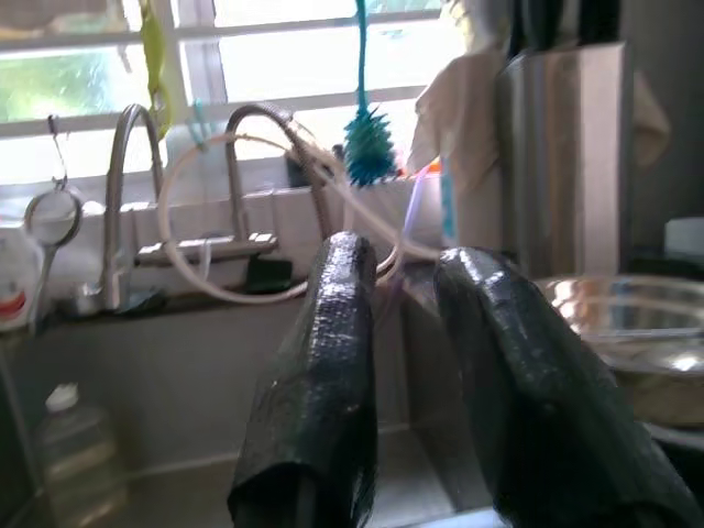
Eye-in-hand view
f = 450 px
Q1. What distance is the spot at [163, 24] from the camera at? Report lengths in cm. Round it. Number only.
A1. 56

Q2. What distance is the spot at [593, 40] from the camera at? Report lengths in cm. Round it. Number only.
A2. 41

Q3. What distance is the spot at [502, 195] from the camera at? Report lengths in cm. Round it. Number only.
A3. 50

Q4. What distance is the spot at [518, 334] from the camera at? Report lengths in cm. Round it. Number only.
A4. 6

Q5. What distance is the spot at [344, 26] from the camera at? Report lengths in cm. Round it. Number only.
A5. 61

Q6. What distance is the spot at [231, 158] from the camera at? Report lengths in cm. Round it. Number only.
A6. 55

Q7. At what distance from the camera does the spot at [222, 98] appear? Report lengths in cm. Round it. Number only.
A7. 66

